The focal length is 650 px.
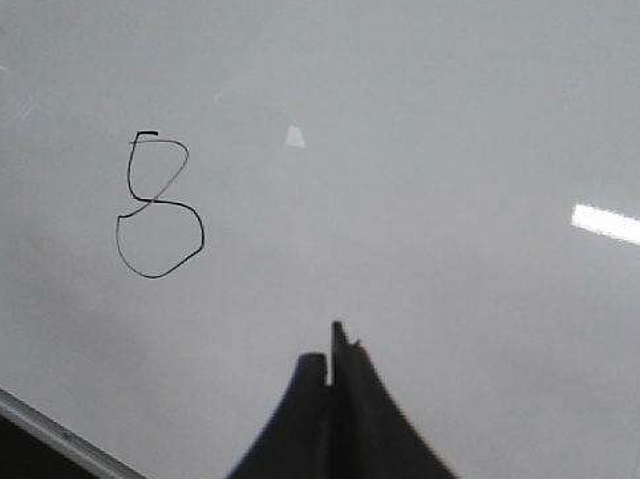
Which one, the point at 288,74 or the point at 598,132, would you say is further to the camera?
the point at 288,74

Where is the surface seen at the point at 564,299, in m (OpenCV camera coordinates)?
(0.133, 0.032, 0.357)

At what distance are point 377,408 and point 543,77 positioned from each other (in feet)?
1.053

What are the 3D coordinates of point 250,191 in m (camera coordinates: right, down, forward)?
(-0.047, -0.033, 0.444)

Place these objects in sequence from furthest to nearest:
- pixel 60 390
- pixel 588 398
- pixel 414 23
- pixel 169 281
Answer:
1. pixel 60 390
2. pixel 169 281
3. pixel 414 23
4. pixel 588 398

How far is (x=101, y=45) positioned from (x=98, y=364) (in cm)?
24.0

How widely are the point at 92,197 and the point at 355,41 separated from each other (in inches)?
9.11

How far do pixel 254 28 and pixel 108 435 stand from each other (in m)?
0.310

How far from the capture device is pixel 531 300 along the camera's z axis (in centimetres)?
36.4

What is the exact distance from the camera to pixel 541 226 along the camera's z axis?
36.4 cm

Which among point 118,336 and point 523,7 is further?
point 118,336

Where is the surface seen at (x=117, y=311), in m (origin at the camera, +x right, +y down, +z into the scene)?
(-0.148, 0.052, 0.484)

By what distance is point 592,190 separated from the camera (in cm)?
35.4

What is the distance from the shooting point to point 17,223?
1.728 ft

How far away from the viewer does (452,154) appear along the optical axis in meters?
0.387

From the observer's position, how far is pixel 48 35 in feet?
1.709

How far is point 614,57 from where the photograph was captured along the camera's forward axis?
1.157 ft

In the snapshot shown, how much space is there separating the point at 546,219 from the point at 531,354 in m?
0.075

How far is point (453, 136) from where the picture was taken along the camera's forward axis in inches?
15.25

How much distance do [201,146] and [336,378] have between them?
375mm

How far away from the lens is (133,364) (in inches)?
18.72

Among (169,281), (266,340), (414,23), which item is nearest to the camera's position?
(414,23)

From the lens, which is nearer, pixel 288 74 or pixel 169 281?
pixel 288 74
